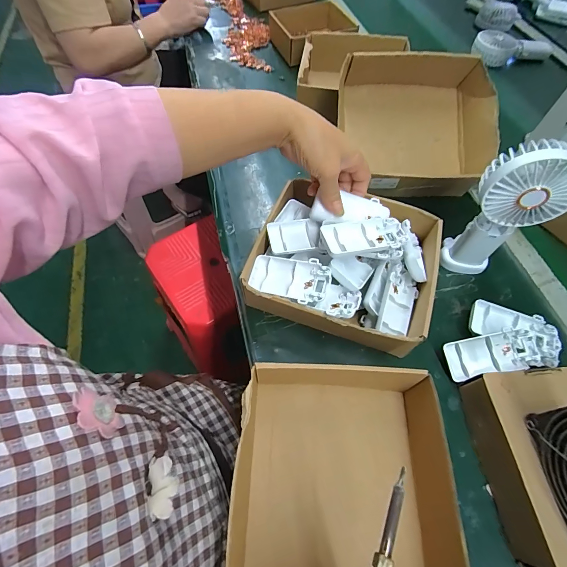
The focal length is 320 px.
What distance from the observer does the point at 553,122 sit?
368mm

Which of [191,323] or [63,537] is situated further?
[191,323]

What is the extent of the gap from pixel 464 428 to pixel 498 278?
0.22 meters

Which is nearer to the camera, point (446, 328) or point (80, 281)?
point (446, 328)

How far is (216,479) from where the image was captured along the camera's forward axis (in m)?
0.35

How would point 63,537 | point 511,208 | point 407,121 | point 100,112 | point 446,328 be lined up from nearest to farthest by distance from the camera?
point 63,537 < point 100,112 < point 511,208 < point 446,328 < point 407,121

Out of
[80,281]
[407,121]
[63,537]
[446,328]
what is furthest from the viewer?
[80,281]

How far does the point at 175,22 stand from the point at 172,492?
0.92 metres

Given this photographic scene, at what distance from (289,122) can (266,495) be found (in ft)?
1.22

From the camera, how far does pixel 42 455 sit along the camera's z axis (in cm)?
18.3

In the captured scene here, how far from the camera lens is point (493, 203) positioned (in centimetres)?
34.2

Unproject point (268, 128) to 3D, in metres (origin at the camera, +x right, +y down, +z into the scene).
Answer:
(-0.014, -0.152, 0.314)

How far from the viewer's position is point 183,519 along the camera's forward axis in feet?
0.86

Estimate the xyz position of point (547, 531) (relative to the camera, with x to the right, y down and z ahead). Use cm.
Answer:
(22.1, 20.8, 26.6)

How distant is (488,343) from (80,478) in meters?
0.41

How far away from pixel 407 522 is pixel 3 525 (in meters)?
0.33

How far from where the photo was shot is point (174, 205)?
1.21m

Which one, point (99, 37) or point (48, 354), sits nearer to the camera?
point (48, 354)

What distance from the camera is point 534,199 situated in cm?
32.4

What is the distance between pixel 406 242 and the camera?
0.35 metres

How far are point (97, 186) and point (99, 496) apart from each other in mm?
244

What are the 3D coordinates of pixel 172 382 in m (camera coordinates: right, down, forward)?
(-0.163, 0.145, 0.466)

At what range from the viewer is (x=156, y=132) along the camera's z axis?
0.29 metres
